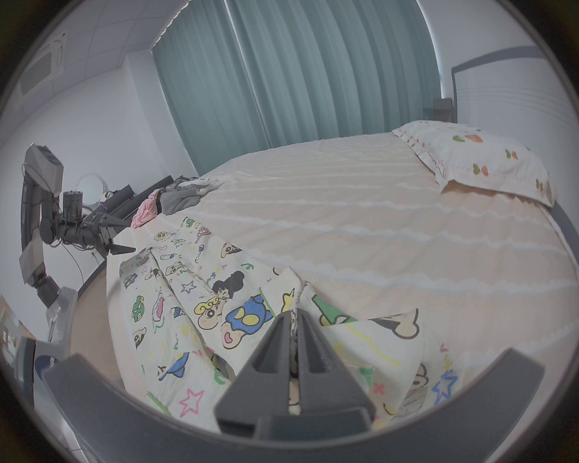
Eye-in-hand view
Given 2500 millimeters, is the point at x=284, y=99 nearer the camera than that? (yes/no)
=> yes
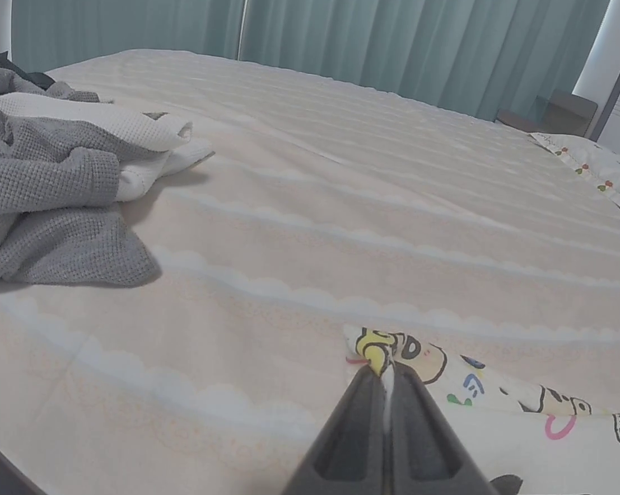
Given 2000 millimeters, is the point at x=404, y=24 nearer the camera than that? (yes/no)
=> yes
